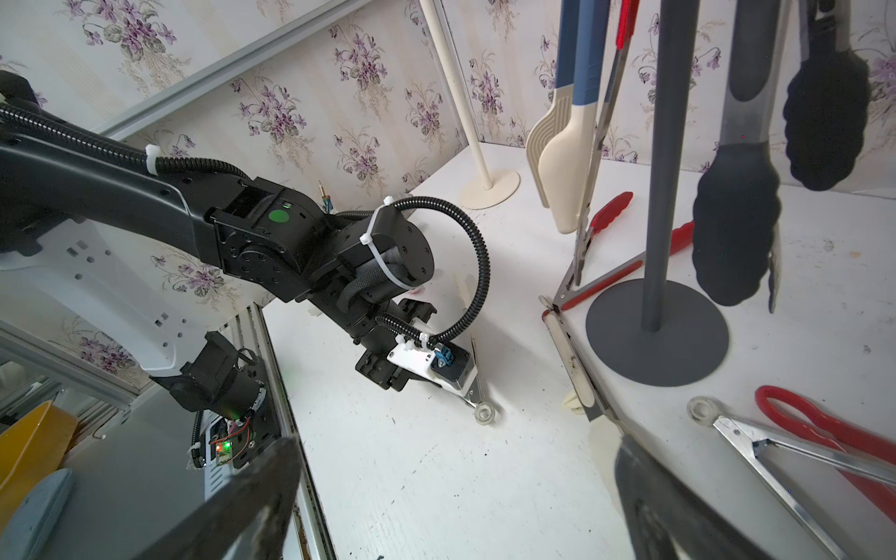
- What's the left-right separation from the fingertips to the dark grey rack seen at x=661, y=194? Answer in a sentence.
- I'd say 0.166 m right.
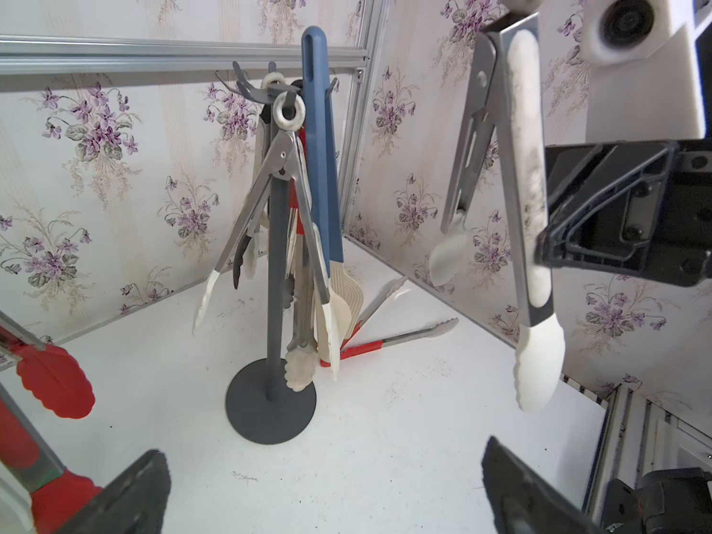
- What's the left-right separation from the fingertips to the dark grey rack seen at x=273, y=296? Answer in a sentence.
- I'd say 0.063 m left.
